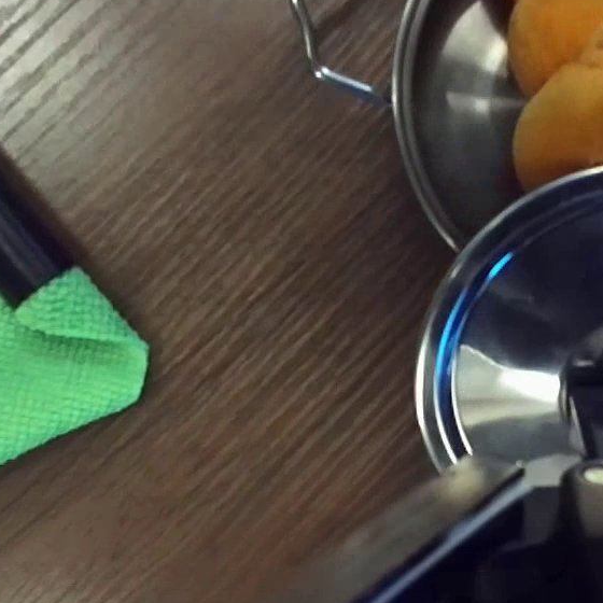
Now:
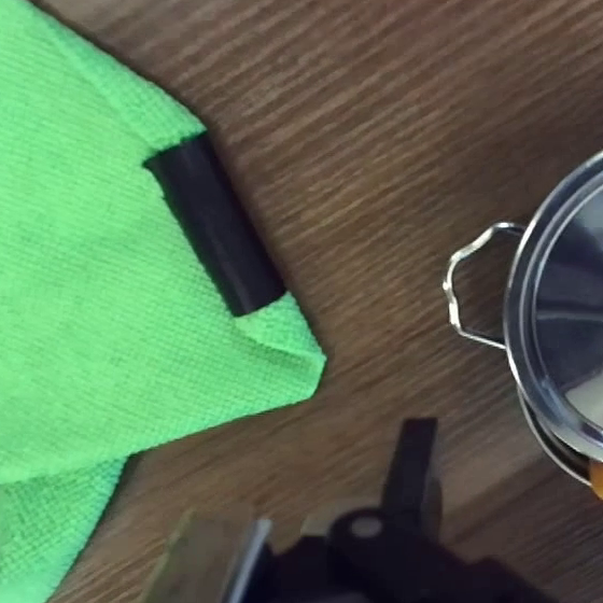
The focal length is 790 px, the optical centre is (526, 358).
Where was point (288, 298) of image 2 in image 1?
[76, 273]
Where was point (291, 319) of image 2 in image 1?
[84, 297]
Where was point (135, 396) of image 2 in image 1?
out of view
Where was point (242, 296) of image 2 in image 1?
[17, 277]
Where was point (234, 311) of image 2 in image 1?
[12, 303]
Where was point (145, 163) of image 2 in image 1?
out of view
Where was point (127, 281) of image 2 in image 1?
out of view
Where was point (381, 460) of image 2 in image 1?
[254, 468]
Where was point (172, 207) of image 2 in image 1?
out of view
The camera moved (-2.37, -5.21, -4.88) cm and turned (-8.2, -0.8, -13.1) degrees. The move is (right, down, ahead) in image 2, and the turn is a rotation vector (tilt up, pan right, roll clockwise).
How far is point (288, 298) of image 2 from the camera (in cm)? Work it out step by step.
In image 1: (76, 273)
Lens distortion: small
Without the rotation = (76, 273) rotated by (8.2, 0.8, 13.1) degrees = (120, 55)
Parallax in y = 55 - 298 = -243 px
Pixels from centre = 55 - 358 = -303 px
Depth = (focal length * move down - pixels from centre * move ahead) / parallax = (790 * (-5.21) - (-303) * (-4.88)) / (-243) = (-4115.9 - 1478.64) / (-243) = -5594.54 / (-243) = 23.0 cm
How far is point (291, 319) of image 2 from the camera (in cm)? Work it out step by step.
In image 1: (84, 297)
Lens distortion: small
Without the rotation = (84, 297) rotated by (8.2, 0.8, 13.1) degrees = (124, 82)
Parallax in y = 82 - 319 = -237 px
Pixels from centre = 82 - 358 = -276 px
Depth = (focal length * move down - pixels from centre * move ahead) / parallax = (790 * (-5.21) - (-276) * (-4.88)) / (-237) = (-4115.9 - 1346.88) / (-237) = -5462.78 / (-237) = 23.0 cm
